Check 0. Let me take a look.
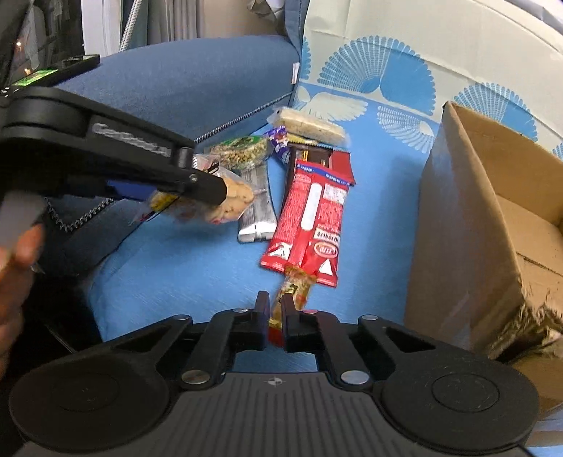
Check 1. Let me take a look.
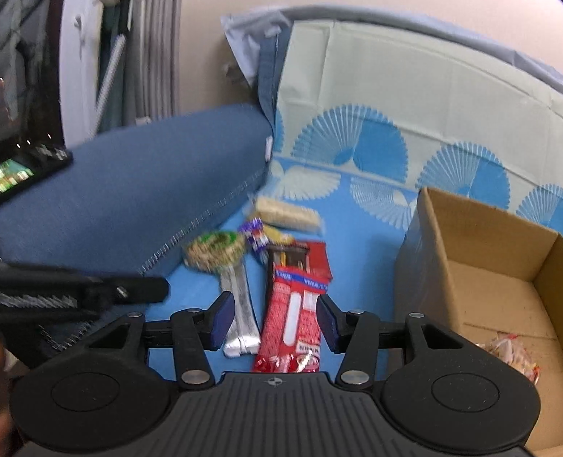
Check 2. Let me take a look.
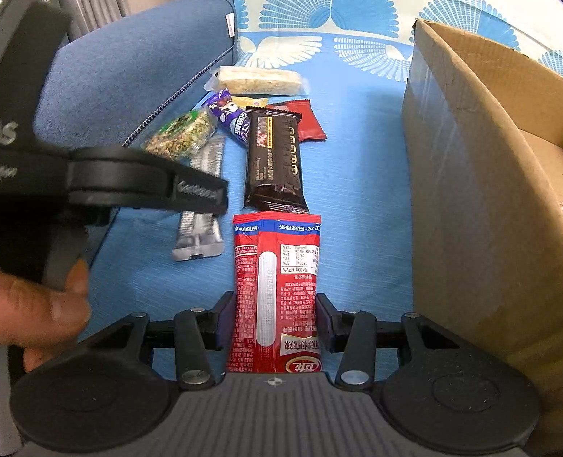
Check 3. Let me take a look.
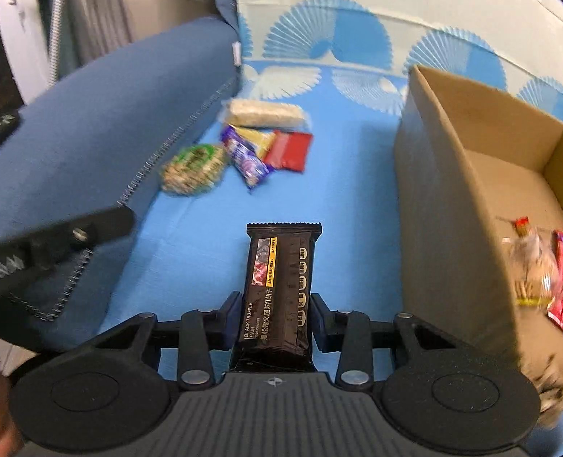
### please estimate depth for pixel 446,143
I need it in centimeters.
Approx. 15.1 cm

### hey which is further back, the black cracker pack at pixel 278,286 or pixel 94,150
Pixel 94,150

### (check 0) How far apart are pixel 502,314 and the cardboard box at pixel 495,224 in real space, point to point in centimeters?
Approx. 4.4 cm

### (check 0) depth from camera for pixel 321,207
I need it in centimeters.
Approx. 25.6 cm

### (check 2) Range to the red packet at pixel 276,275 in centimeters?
Approx. 14.9 cm

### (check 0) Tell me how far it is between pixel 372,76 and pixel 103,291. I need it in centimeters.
Approx. 63.4 cm

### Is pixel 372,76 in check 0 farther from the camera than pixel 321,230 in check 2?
Yep

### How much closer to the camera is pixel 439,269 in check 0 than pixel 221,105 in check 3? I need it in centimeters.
29.7 cm

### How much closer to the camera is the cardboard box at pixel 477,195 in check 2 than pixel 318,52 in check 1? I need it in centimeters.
45.4 cm

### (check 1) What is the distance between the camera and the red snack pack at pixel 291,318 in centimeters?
Approx. 25.8 cm

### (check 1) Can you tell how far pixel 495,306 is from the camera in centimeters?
Approx. 27.3 cm

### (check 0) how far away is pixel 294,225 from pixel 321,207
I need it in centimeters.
Approx. 3.6 cm

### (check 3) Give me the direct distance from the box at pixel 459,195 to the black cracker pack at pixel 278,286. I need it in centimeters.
Approx. 11.6 cm

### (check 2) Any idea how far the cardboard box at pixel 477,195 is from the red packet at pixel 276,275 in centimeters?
Approx. 11.1 cm

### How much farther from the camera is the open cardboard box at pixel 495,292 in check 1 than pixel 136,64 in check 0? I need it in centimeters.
6.3 cm

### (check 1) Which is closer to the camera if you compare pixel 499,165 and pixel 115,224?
Pixel 115,224

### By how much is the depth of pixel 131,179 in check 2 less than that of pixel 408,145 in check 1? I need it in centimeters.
45.7 cm

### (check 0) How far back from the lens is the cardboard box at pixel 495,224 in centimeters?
Approx. 9.1 cm

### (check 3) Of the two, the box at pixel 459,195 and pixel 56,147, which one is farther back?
Pixel 56,147

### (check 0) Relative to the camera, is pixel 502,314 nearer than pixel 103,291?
Yep

